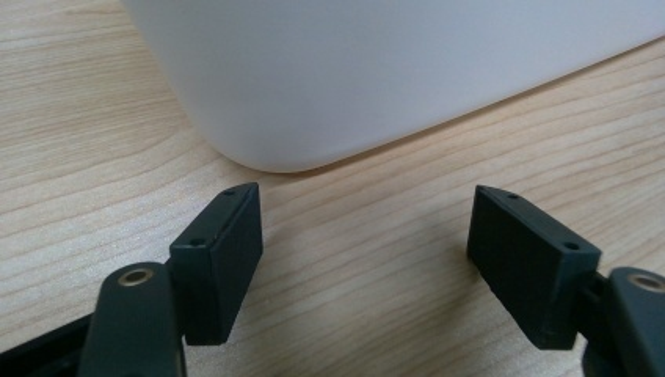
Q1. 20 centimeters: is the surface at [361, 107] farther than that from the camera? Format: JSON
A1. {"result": false}

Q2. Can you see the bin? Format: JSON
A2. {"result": true}

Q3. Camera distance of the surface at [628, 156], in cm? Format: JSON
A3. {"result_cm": 12.7}

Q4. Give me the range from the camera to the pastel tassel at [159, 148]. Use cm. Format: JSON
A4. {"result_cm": null}

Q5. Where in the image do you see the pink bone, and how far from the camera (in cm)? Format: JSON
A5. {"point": null, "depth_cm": null}

